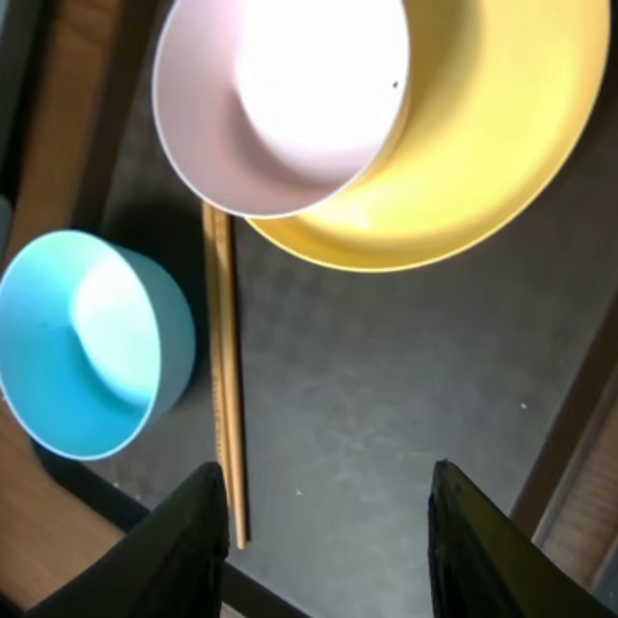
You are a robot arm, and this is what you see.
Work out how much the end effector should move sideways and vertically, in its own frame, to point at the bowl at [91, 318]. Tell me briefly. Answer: It's 14.2 cm left and 7.7 cm down.
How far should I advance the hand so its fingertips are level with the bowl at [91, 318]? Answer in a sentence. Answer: The fingertips would draw level with the bowl at [91, 318] after a forward move of 23.4 cm.
